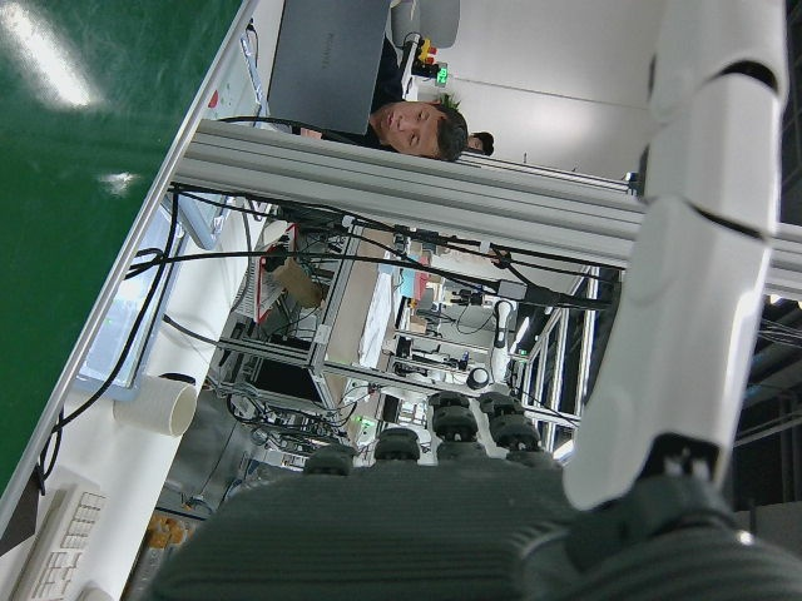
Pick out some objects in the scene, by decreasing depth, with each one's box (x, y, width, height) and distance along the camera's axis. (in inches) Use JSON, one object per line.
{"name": "dark gray laptop", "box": [267, 0, 124, 134], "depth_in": 46.6}
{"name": "white paper roll", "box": [113, 376, 84, 60], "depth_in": 34.3}
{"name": "white keyboard", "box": [11, 481, 94, 120], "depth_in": 30.1}

